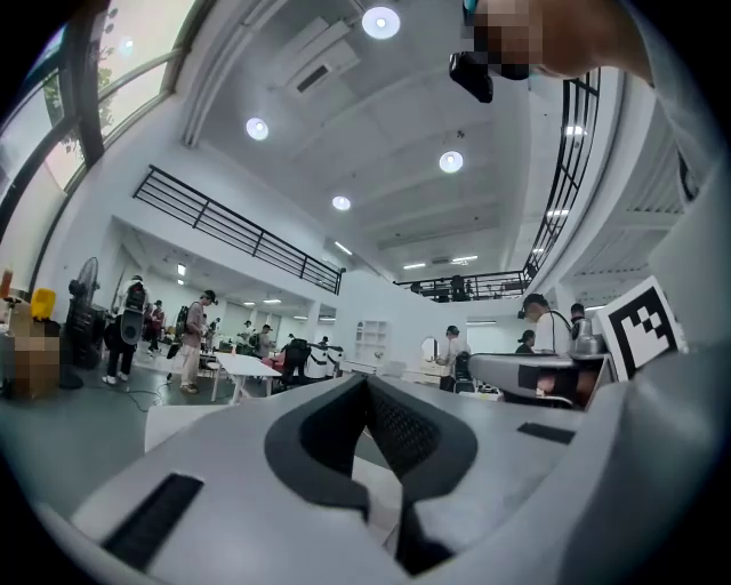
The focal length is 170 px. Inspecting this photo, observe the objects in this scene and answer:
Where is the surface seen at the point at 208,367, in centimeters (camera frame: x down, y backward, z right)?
(117.6, -205.6, -244.9)

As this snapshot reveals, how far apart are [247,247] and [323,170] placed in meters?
3.241

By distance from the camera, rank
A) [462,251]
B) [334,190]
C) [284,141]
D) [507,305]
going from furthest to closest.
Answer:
[462,251], [334,190], [507,305], [284,141]

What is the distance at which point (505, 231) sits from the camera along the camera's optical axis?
5.758 metres

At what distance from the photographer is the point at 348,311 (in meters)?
5.299

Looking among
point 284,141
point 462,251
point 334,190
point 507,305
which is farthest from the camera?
point 462,251

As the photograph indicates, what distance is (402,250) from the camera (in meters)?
8.283

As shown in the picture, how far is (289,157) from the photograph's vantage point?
405.5 cm

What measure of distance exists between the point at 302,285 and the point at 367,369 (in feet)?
9.352

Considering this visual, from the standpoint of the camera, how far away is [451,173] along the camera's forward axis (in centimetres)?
428.1

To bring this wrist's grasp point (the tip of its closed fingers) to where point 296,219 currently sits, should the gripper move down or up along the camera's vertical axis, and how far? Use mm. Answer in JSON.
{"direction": "up", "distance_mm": 2307}

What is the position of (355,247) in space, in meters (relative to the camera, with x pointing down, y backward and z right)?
(-1.905, -7.074, -0.337)

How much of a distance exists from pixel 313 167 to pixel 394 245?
485.6cm

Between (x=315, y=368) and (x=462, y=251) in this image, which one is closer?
(x=315, y=368)

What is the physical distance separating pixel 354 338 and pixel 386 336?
973 millimetres

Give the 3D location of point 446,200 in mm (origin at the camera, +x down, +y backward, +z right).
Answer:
(-3200, -5241, 2838)

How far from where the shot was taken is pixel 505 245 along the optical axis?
6.440m

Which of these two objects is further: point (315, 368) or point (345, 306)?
point (345, 306)

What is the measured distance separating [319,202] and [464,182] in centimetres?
481.3

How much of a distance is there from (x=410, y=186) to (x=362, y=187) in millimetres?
1576

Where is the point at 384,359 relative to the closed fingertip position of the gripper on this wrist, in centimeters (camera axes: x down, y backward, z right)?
(162.7, -407.8, 50.9)

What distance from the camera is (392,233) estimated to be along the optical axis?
7.287 m

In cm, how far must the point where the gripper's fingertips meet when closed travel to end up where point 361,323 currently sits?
485.2

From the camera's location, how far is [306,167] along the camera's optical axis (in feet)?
14.591

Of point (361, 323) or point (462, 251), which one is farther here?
point (462, 251)

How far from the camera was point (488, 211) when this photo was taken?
17.083ft

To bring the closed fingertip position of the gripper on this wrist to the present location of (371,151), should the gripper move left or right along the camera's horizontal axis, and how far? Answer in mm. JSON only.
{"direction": "right", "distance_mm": 212}
